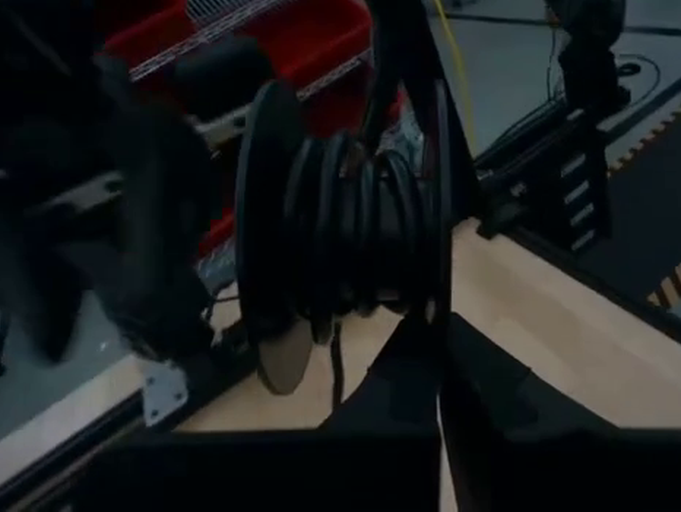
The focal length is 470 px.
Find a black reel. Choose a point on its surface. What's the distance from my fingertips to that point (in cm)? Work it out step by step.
Where the fingertips would meet: pixel (444, 335), depth ~ 11.0 cm
Black reel: pixel (344, 212), depth ~ 10.2 cm
Ahead = object depth - fingertip depth = 10.2 - 11.0 = -0.8 cm
Right of the fingertips ~ -2.2 cm
Down from the fingertips ~ -2.8 cm
Straight-line distance = sqrt(ahead**2 + right**2 + down**2) = sqrt((-0.8)**2 + (-2.2)**2 + (-2.8)**2) = 3.6 cm
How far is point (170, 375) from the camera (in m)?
0.557
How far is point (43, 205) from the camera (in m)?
0.200
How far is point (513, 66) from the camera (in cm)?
270.4
